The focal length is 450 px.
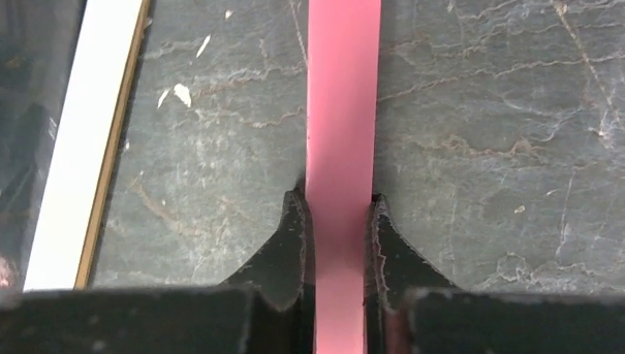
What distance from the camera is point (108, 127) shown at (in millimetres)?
153

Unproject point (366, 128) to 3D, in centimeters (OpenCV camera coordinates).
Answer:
(1.6, -1.5, 13.3)

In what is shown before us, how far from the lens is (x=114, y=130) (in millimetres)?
154

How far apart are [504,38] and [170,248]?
135 mm

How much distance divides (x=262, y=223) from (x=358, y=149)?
48 mm

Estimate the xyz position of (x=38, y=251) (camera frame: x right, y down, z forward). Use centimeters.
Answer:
(-9.5, 2.6, 16.5)

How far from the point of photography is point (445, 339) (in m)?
0.03

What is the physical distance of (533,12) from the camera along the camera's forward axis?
13.6 centimetres

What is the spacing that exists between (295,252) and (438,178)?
7.5cm

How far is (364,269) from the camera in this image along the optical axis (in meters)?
0.09

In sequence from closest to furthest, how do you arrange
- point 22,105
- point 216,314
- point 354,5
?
point 216,314
point 354,5
point 22,105

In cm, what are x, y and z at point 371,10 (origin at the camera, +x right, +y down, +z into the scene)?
(1.7, -4.9, 12.8)

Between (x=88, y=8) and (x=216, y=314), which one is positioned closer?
(x=216, y=314)

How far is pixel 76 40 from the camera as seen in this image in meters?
0.15

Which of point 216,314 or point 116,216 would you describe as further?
point 116,216

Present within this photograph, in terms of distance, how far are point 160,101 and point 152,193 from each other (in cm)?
3.2

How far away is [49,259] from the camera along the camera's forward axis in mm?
166

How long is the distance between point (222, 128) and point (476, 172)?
3.47 inches

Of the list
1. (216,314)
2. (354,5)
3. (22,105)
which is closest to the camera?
(216,314)

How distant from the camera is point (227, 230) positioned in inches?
6.38

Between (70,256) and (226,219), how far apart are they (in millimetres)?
57

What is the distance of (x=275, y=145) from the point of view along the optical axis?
153mm

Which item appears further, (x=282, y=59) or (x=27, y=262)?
(x=27, y=262)
